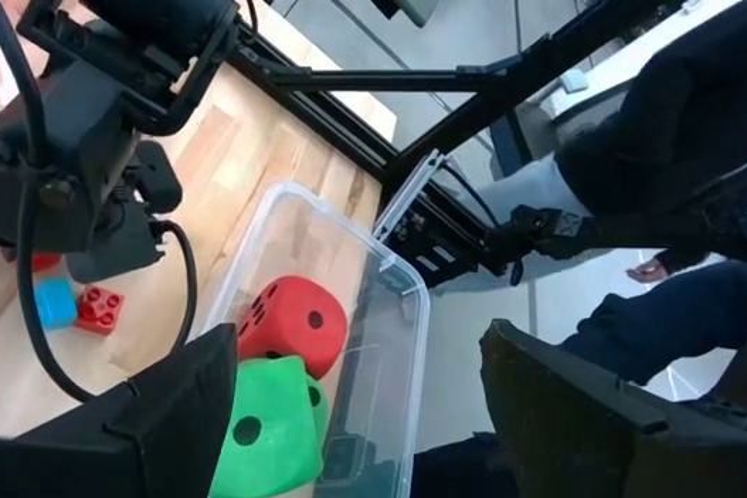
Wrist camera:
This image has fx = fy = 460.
Query: how far left or right do the fingers have to go to be in line with the green die at 270,461
Give it in meters. A rough figure will do. Tell me briefly.
Result: Best guess: 0.04 m left.
Query: Could you work out how far sideways the hand has to go to line up with the blue block at 54,298, in meters? A rough figure will do. Tell me briefly.
Result: It comes to 0.21 m left.
Query: if the hand moves 0.1 m straight ahead, does it still fall short of the blue block at 54,298
Result: Yes
Query: up or down in the cam view to aim at the green die at 270,461
Tell me briefly.
Result: That's a move down.
Query: If the gripper moves 0.06 m in the direction it points, is it still short of the green die at 270,461, or not?
Result: Yes
